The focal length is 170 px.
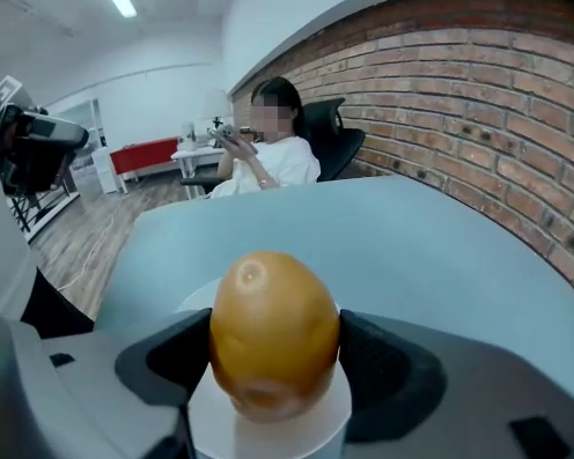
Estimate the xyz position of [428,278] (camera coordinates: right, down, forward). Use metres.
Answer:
(0.184, 0.063, 0.191)

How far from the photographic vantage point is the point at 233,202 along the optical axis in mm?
341

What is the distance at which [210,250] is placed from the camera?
0.222 metres

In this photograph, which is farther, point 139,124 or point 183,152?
point 139,124

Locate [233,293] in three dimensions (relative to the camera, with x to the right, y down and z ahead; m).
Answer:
(-0.025, 0.030, 0.078)

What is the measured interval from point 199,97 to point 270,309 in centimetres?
372.0

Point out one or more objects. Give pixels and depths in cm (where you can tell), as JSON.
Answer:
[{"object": "small white plate", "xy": [252, 449]}, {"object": "orange-yellow fruit", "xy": [274, 332], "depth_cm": 6.7}]

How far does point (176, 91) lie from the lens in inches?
87.08

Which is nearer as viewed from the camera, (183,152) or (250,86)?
(183,152)

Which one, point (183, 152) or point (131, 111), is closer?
point (183, 152)

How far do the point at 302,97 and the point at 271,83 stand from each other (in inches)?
22.59

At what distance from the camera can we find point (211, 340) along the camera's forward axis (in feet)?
0.246

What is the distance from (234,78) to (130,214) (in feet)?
7.157

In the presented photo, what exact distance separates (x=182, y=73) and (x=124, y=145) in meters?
1.654

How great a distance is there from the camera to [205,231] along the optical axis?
0.841 feet

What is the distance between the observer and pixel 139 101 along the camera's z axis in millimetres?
1977

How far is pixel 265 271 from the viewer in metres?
0.082

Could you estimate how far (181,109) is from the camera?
240.2cm
